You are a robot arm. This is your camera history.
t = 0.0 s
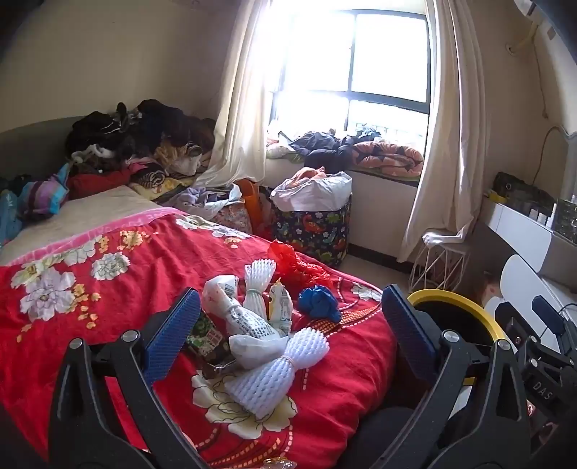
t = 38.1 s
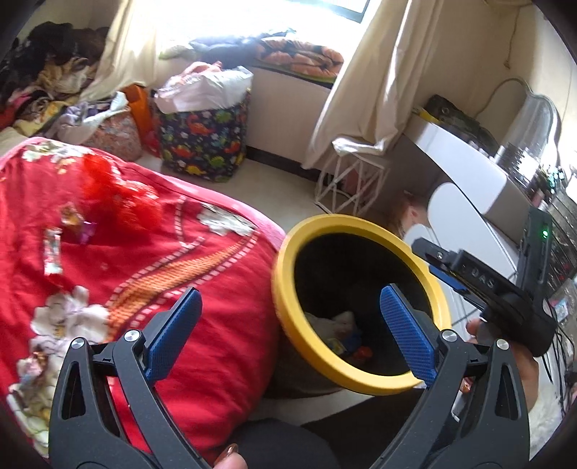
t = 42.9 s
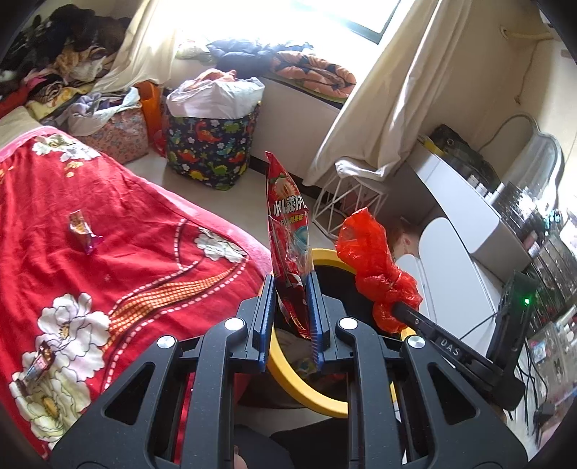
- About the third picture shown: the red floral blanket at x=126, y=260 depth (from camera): 0.22 meters.
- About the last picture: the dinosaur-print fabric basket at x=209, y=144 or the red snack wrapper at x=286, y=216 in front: The red snack wrapper.
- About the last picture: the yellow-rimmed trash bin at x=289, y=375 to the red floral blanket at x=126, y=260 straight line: 0.24 meters.
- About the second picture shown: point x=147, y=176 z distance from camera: 0.27 meters.
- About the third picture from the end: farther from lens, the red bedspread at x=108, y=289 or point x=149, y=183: Point x=149, y=183.
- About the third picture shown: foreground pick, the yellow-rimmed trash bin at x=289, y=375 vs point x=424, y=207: The yellow-rimmed trash bin at x=289, y=375.
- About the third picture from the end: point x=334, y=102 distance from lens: 2.07 meters.
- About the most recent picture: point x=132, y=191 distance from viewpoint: 0.28 meters.
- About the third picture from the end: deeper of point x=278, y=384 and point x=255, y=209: Point x=255, y=209.
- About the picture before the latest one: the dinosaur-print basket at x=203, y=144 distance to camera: 0.99 meters.
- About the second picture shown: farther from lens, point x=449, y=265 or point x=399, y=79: Point x=399, y=79.
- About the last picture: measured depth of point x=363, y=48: 1.03 meters.
